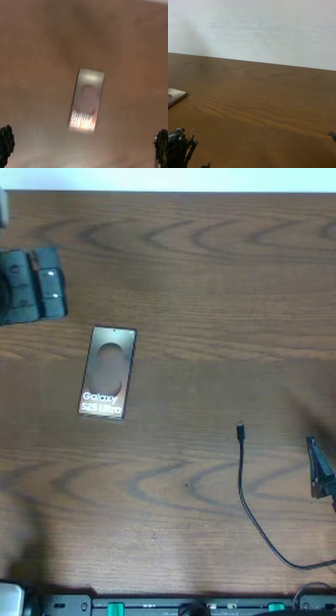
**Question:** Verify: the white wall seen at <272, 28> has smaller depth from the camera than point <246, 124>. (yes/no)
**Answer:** No

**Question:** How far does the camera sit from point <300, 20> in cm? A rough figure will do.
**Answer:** About 51 cm from the camera.

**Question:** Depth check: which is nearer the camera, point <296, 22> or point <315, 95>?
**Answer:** Point <315, 95> is nearer the lens.

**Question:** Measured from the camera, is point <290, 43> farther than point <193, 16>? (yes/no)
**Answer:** No

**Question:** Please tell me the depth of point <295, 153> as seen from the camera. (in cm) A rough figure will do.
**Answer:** Maybe 27 cm.

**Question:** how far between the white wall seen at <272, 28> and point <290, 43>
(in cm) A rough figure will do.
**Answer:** 9 cm or so.

